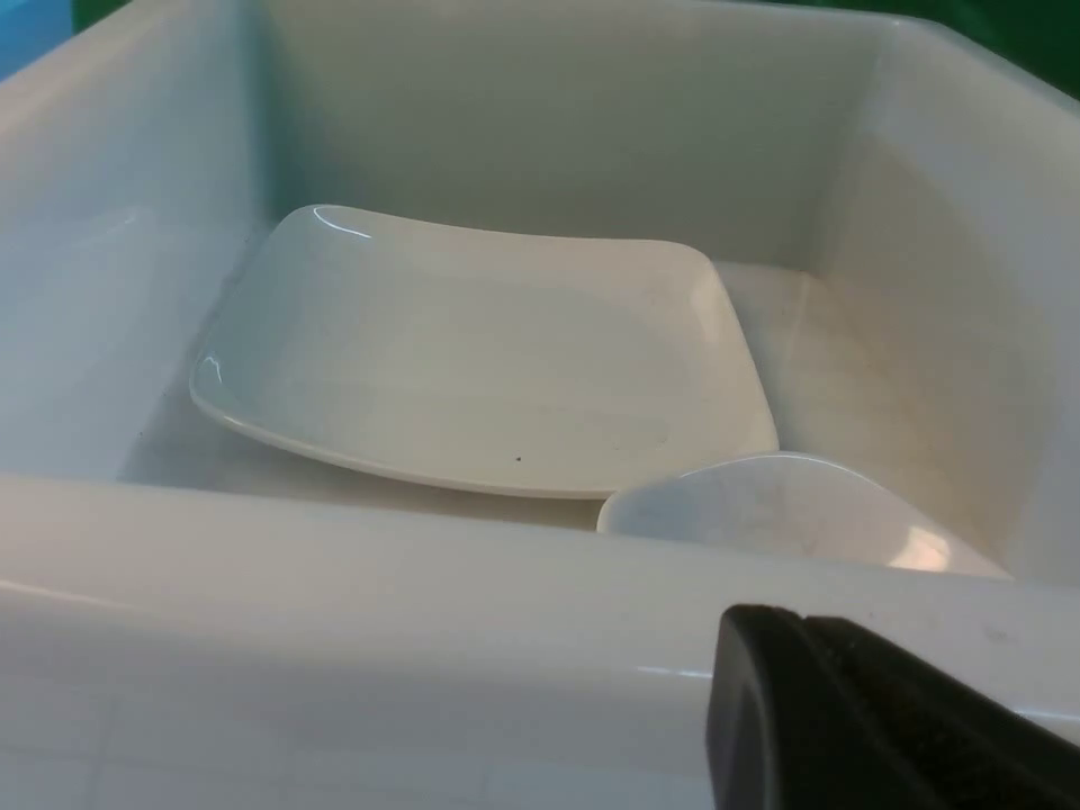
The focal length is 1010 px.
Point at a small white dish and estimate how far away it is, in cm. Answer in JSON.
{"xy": [440, 356], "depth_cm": 48.0}
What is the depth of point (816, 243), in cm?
59.2
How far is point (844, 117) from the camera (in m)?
0.558
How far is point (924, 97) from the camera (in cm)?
49.1
